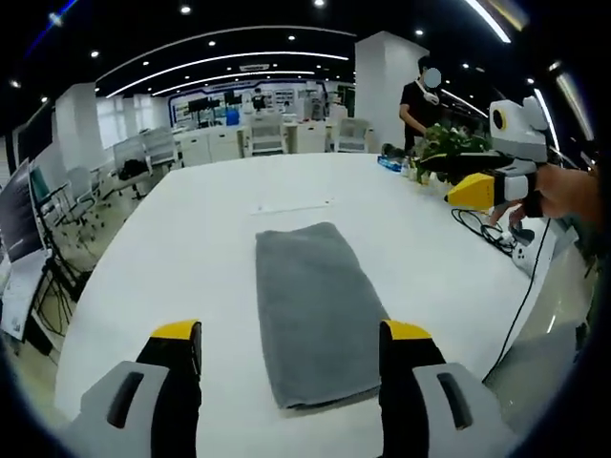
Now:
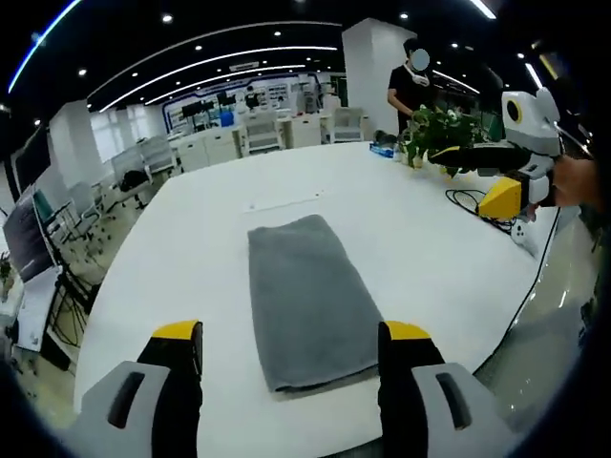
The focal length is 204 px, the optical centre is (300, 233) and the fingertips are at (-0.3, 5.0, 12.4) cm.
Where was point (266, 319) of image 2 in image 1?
[274, 328]
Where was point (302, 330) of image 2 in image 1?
[313, 343]
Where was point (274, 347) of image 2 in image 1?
[283, 359]
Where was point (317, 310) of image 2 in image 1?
[329, 322]
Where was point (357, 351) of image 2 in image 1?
[369, 367]
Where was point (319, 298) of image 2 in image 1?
[331, 309]
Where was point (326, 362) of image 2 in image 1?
[336, 377]
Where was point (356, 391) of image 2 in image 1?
[365, 407]
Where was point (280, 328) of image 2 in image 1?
[289, 338]
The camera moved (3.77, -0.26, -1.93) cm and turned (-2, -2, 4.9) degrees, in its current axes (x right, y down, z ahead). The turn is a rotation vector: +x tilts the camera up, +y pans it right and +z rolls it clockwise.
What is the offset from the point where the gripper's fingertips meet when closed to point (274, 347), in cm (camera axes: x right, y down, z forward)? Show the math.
Match in image 1: (283, 359)
Lens distortion: too large to triangulate
Depth ≈ 25.1 cm
Right of the camera ≈ -3.6 cm
Down from the camera ≈ 16.0 cm
From the fingertips = (right, down, depth) − fingertips = (-3.6, 16.0, 25.1) − (-0.3, 5.0, 12.4) = (-3.3, 11.0, 12.7) cm
Between the fingers? no
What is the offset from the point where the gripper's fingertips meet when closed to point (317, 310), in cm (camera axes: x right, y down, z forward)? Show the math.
Match in image 1: (329, 322)
Lens distortion: too large to triangulate
Depth ≈ 30.4 cm
Right of the camera ≈ 2.7 cm
Down from the camera ≈ 12.1 cm
From the fingertips = (right, down, depth) − fingertips = (2.7, 12.1, 30.4) − (-0.3, 5.0, 12.4) = (3.0, 7.1, 18.0) cm
Between the fingers? no
